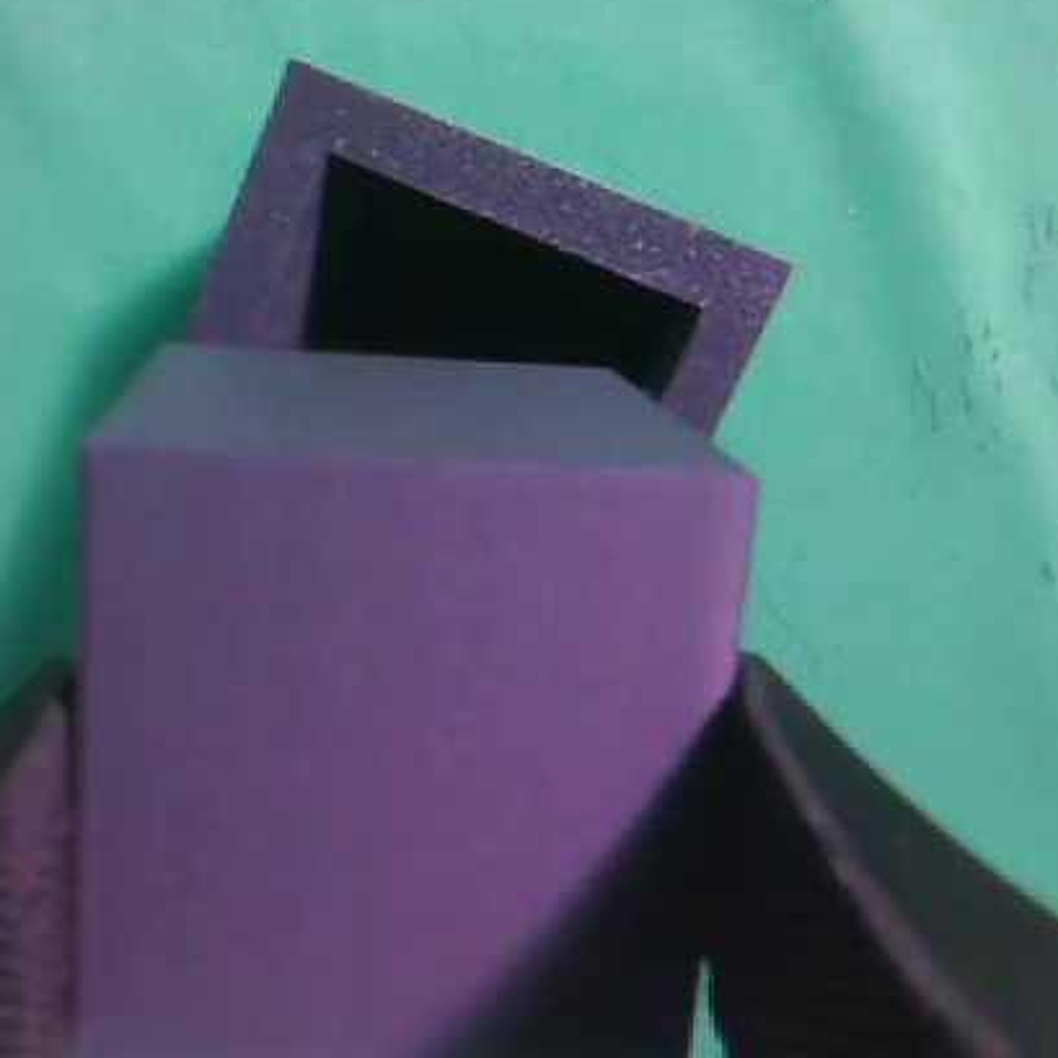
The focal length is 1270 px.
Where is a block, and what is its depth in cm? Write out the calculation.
Location: (420, 604)
Edge pixels: (80, 699), (706, 714)
Size in pixels = √((706 - 80)² + (714 - 699)²) = 626 px
Actual size ≈ 5.2 cm
Depth = focal length · actual size / size in pixels = 1270 · 5.2 / 626 = 10.5 cm
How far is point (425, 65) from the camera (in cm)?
26.5
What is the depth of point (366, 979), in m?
0.11
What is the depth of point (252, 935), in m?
0.11
